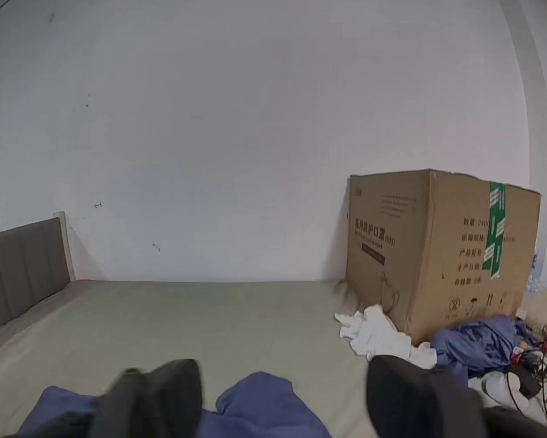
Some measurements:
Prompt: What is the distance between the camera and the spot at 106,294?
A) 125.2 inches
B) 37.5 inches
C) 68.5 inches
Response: B

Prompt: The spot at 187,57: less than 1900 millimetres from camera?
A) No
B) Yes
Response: B

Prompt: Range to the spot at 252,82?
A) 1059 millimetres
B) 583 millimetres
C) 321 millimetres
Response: A

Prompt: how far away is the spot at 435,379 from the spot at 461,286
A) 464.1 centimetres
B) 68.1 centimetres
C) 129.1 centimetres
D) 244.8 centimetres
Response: B

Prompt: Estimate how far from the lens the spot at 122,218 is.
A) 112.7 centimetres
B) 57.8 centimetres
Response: A

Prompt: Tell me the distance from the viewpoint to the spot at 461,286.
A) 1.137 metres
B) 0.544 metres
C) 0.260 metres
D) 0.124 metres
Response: B

